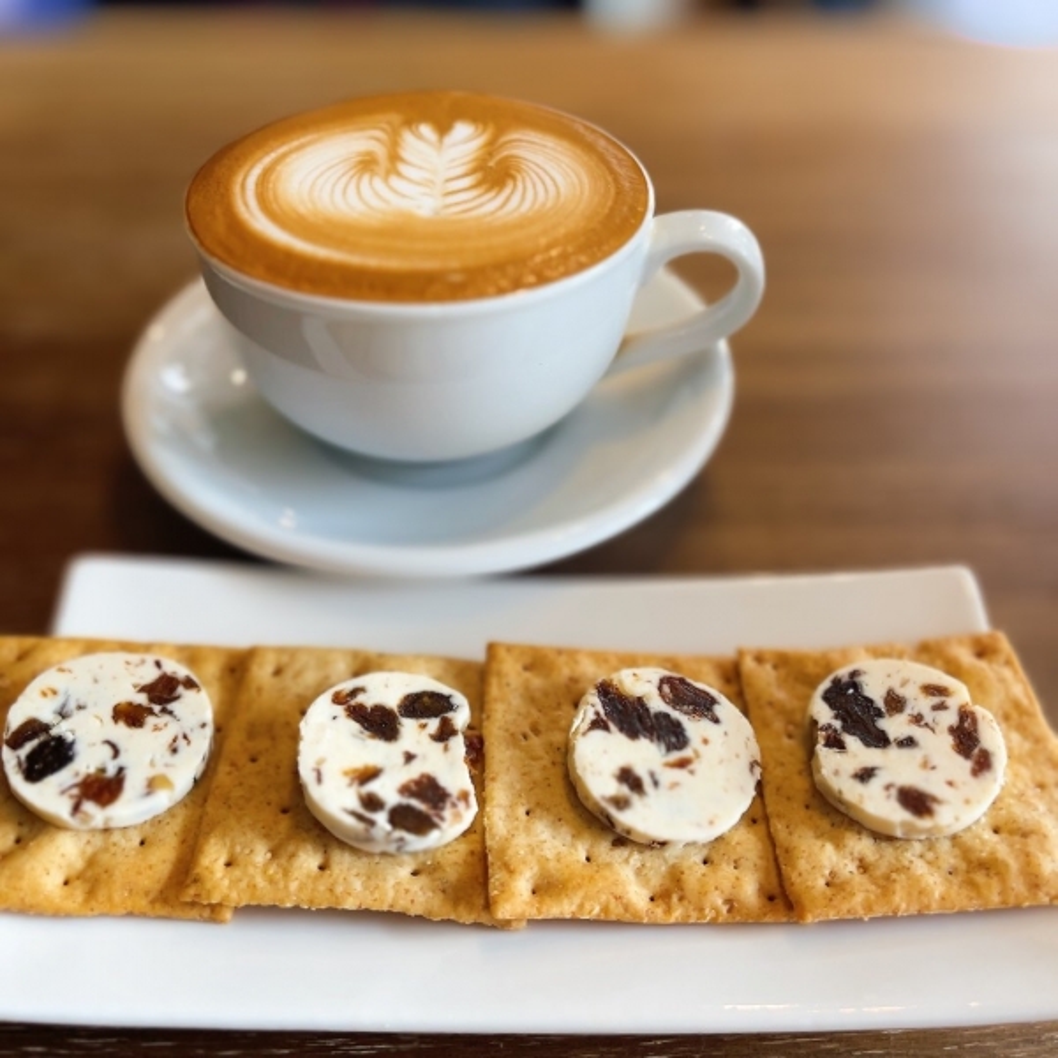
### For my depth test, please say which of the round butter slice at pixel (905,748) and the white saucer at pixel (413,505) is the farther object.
The white saucer, I'd say.

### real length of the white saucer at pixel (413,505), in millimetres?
Estimated 137 mm.

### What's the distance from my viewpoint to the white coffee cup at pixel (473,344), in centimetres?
Its depth is about 33.5 cm.

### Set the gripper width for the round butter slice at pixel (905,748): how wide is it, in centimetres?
Just about 3.4 cm.

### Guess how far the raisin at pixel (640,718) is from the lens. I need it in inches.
Approximately 12.7 in.

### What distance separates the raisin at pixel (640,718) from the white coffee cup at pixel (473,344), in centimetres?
Roughly 8.4 cm.

